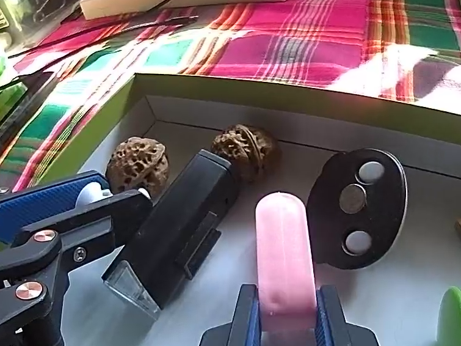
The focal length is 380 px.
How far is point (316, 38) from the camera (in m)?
0.245
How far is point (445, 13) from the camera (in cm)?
26.3
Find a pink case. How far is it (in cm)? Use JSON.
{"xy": [284, 263], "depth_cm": 11.7}
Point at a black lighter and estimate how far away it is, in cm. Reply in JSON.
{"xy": [180, 242], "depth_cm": 12.9}
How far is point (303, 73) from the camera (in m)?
0.219
